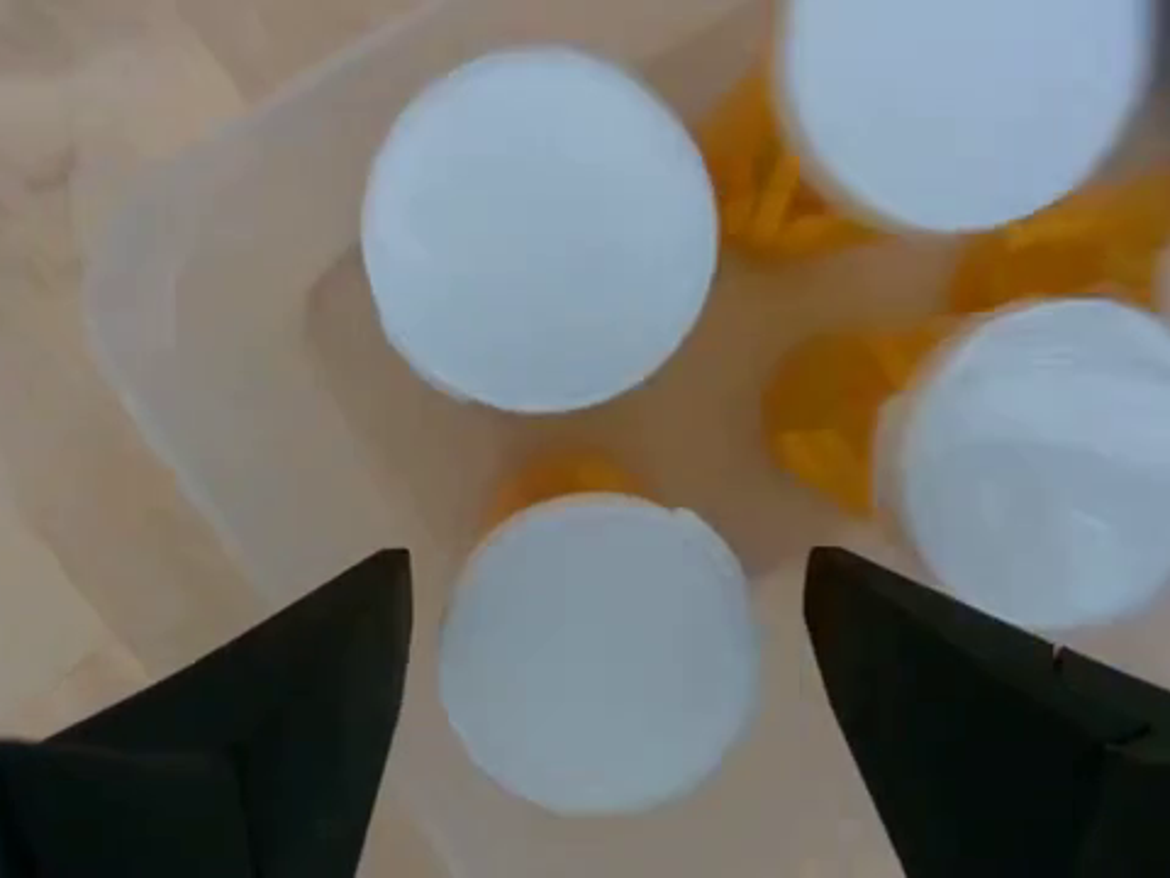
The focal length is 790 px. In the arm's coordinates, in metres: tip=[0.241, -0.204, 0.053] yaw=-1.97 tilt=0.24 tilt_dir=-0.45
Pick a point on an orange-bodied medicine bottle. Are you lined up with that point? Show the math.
Orange-bodied medicine bottle: pixel (598, 645)
Where the gripper would land: (605, 577)
Error right in the picture ≈ -0.002 m
Error up in the picture ≈ -0.008 m
Picture right, in the arm's axes = (cos(yaw), sin(yaw)) = (cos(-1.97), sin(-1.97)) = (-0.389, -0.921)
Picture up, in the arm's axes = (-sin(yaw), cos(yaw)) = (0.921, -0.389)
Move = error right × picture right + error up × picture up = -0.002 × (-0.389, -0.921) + (-0.008) × (0.921, -0.389) = (-0.007, 0.005) m
New position = tip + move = (0.241, -0.204) + (-0.007, 0.005) = (0.234, -0.199) m
Distance to move = √((-0.007)² + 0.005²) = 0.009 m
Lined up (within 0.02 m)? 0.009 < 0.02, so yes
